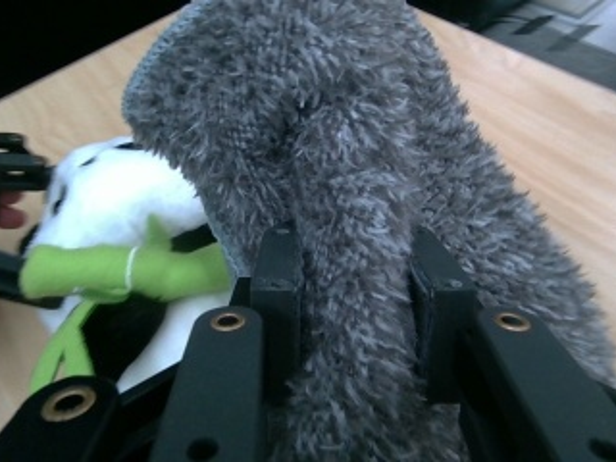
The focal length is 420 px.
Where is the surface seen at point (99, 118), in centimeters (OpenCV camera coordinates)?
(-18.9, -10.2, 37.8)

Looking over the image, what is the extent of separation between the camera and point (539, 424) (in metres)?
0.050

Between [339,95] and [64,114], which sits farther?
[64,114]

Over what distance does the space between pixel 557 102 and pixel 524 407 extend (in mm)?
337

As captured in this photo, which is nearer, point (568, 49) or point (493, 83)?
point (493, 83)

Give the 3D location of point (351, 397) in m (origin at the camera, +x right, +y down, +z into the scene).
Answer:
(0.008, 0.030, 0.076)

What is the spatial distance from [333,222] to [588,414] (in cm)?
5.3

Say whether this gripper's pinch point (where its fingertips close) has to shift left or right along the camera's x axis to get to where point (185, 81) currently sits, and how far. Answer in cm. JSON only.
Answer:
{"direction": "left", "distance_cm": 3.9}

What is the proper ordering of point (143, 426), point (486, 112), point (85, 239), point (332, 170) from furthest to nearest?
point (486, 112), point (85, 239), point (332, 170), point (143, 426)

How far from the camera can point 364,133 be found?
0.093 meters

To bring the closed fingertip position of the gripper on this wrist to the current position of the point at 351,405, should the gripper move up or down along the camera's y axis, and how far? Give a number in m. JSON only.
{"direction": "down", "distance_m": 0.023}

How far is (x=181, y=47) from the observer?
99 millimetres

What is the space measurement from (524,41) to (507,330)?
63.50 inches

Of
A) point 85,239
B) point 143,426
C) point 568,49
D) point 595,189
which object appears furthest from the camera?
point 568,49

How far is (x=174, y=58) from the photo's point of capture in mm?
99

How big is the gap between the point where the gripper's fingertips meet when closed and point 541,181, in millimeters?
228

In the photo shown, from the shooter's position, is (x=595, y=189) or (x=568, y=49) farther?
(x=568, y=49)

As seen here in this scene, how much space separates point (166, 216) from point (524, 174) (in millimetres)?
240

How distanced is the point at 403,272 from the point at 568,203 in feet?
0.787

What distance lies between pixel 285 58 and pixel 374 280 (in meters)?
0.054

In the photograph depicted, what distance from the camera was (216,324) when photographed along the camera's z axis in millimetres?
70

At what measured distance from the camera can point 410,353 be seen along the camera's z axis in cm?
7.9

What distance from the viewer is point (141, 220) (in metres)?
0.169

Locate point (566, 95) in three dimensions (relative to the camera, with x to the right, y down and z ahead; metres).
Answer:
(0.203, -0.107, 0.325)

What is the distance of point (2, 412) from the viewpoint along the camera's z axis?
9.29 inches

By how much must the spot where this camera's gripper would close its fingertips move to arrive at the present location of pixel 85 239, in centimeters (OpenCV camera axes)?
(-10.2, -0.5, 6.1)

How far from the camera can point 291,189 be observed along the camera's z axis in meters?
0.097
